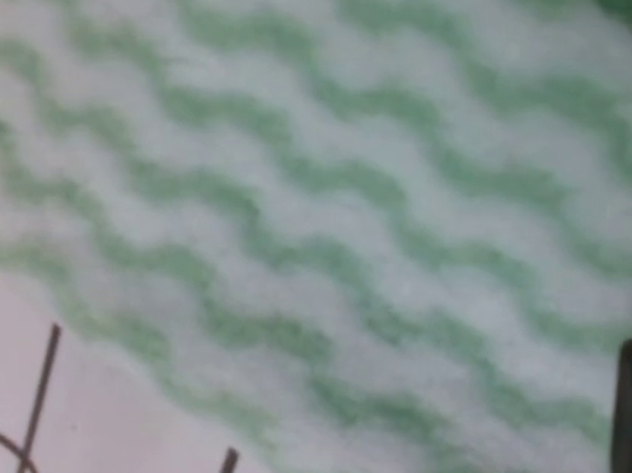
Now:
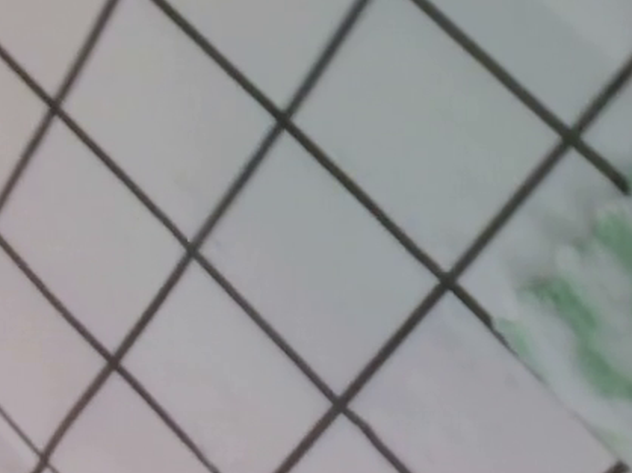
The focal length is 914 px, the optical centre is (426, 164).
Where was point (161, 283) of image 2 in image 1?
out of view
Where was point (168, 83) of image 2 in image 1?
out of view
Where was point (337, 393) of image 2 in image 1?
out of view
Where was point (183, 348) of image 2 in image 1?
out of view
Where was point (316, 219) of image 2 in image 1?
out of view
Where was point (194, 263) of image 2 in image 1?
out of view
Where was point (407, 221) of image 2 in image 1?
out of view
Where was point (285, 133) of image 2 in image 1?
out of view
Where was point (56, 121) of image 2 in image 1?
out of view
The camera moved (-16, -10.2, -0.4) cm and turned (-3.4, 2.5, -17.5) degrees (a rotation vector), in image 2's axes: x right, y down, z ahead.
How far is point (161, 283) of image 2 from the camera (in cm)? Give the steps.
Same point in image 1: out of view, so can't triangulate
Estimated depth ~ 26.4 cm
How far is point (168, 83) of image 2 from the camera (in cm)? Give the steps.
Same point in image 1: out of view, so can't triangulate
Estimated depth ~ 25.2 cm
